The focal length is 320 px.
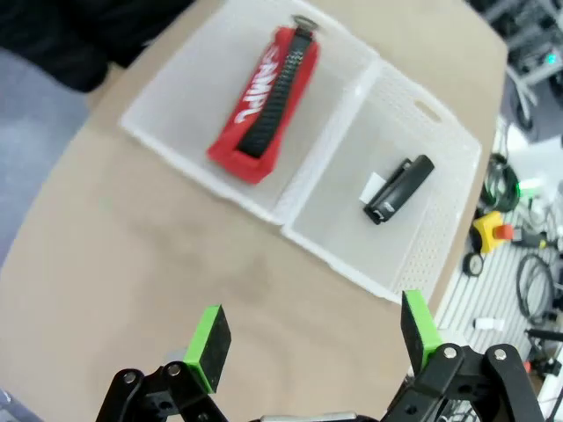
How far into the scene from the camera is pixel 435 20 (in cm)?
54.8

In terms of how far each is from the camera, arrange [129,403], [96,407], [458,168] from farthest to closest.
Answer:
[458,168]
[96,407]
[129,403]

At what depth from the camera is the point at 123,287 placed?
0.355 m

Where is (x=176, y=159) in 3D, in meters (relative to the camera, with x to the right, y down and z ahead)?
(-0.112, -0.059, 0.321)

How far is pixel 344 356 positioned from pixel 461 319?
40.6cm

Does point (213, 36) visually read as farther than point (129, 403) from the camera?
Yes

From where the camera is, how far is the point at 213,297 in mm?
383

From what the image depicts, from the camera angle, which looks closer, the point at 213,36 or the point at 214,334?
the point at 214,334

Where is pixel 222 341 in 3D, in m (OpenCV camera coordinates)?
(-0.026, 0.055, 0.130)

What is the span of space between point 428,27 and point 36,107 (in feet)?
5.164

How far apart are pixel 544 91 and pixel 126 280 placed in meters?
3.303

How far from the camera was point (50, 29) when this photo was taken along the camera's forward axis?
0.307 meters

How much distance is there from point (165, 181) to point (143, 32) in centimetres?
30.2

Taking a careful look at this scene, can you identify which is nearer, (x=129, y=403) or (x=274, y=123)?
(x=129, y=403)

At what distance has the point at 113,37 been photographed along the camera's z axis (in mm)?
426

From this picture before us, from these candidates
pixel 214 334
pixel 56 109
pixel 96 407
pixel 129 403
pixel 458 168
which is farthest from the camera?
pixel 56 109

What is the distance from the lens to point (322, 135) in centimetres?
41.3

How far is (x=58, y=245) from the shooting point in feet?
1.110

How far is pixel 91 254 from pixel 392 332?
0.433 metres

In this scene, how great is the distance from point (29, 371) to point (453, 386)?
48.5cm

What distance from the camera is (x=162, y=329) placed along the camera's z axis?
1.185ft

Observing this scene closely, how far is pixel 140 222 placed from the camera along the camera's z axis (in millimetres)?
371

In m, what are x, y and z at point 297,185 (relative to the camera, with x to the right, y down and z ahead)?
(0.018, -0.036, 0.372)
